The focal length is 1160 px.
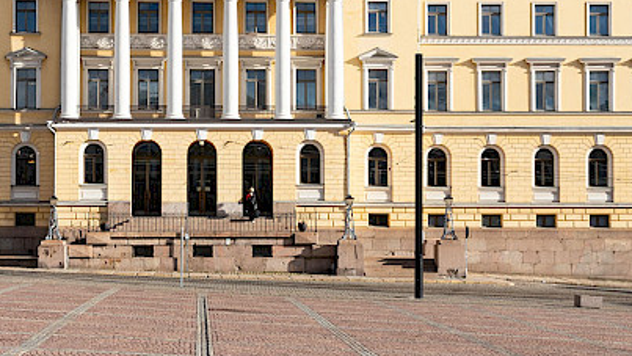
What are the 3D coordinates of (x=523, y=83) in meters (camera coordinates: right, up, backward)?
(10.11, 4.67, -58.37)

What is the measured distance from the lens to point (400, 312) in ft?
100

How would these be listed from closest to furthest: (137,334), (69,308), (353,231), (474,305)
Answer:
1. (137,334)
2. (69,308)
3. (474,305)
4. (353,231)

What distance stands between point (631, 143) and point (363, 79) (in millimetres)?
13605

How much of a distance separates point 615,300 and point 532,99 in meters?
16.8

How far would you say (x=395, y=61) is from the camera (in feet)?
185

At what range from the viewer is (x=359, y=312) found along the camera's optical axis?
97.6 ft

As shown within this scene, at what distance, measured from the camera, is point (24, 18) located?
55.0 metres

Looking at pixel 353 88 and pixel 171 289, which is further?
pixel 353 88

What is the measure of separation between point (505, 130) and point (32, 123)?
908 inches

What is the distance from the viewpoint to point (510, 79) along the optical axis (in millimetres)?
58352

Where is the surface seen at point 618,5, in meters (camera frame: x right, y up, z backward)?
(14.87, 8.57, -58.81)

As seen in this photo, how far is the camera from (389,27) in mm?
56621

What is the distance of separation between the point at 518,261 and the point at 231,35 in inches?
686

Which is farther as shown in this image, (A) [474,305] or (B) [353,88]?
(B) [353,88]

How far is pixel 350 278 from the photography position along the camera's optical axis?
48.5 meters

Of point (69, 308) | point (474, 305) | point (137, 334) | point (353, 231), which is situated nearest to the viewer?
point (137, 334)

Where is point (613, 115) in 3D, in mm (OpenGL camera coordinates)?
(14478, 3139, -58668)

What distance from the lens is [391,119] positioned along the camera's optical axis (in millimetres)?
56447

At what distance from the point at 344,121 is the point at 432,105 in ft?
20.4

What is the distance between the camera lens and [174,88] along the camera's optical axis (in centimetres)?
5367

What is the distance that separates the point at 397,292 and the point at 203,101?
1806cm

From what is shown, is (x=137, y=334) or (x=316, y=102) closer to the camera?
(x=137, y=334)
